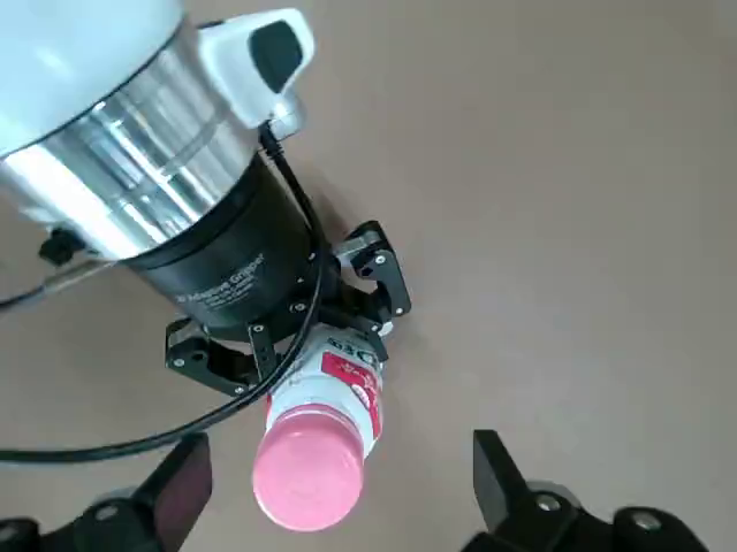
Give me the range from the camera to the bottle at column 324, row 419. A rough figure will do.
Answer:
174 mm
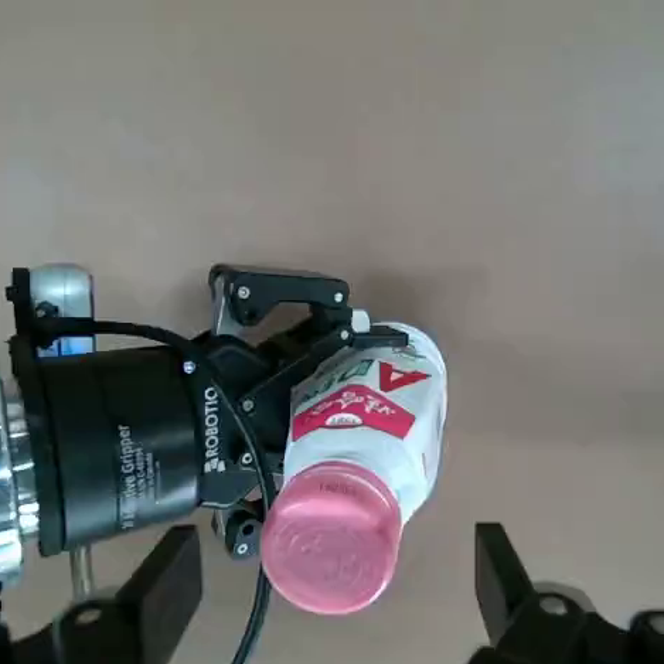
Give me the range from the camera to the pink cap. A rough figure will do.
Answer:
161 mm
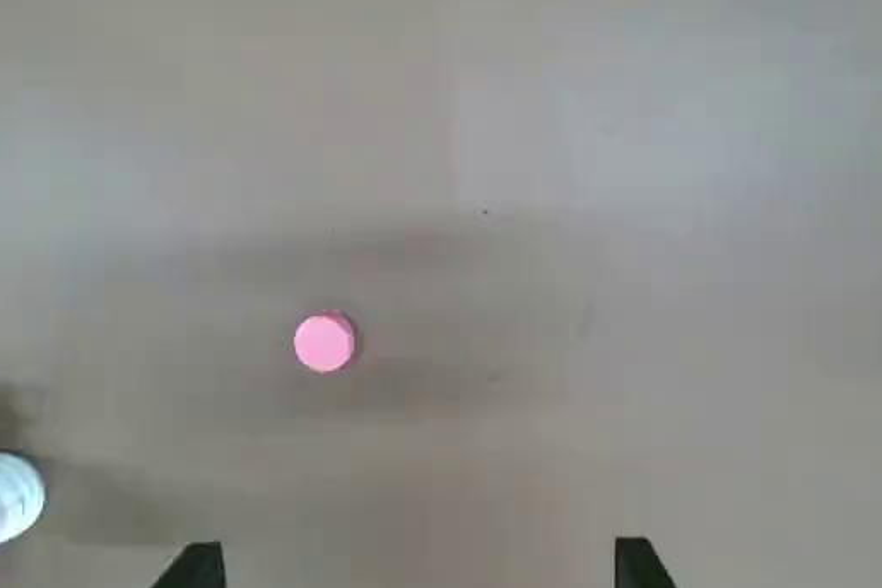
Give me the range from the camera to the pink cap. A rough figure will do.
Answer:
448 mm
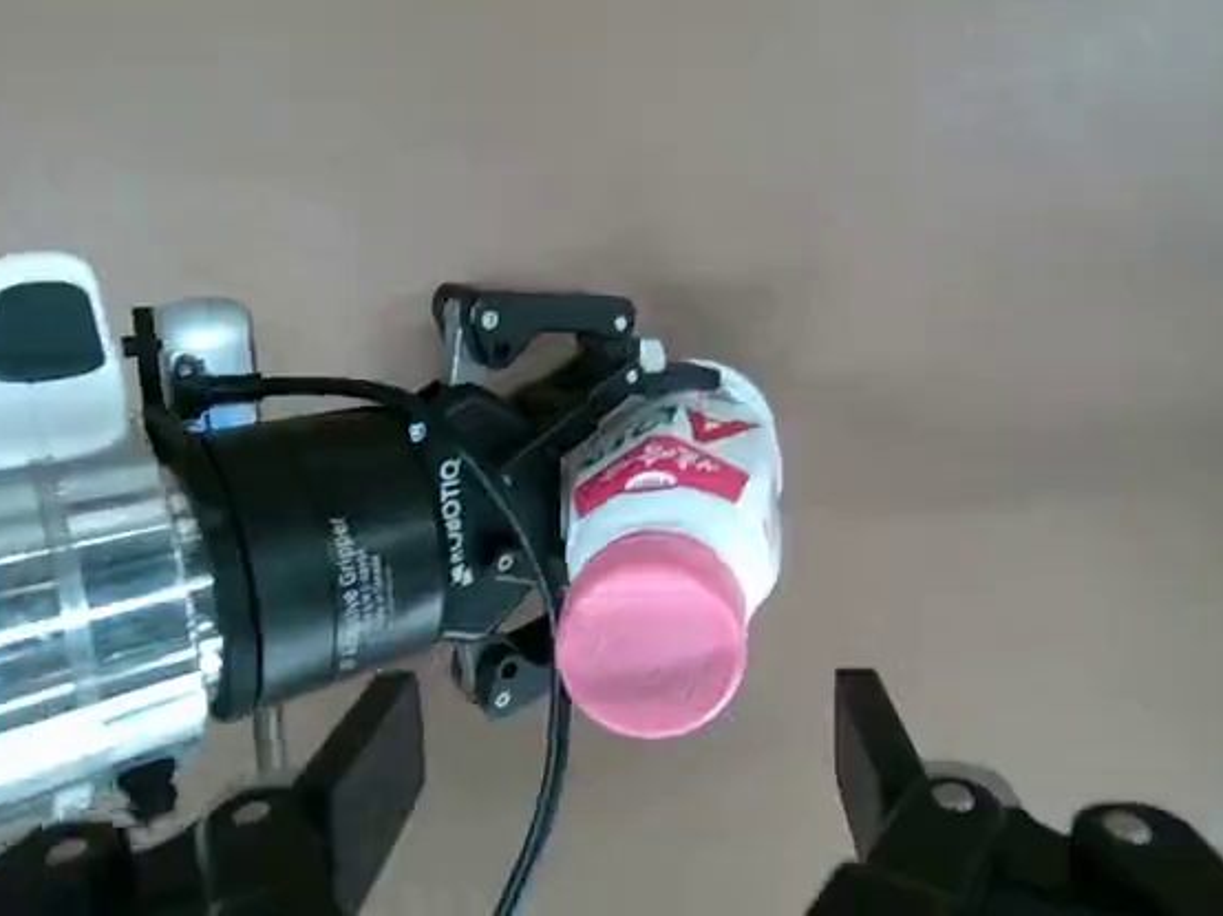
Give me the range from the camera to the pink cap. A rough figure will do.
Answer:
177 mm
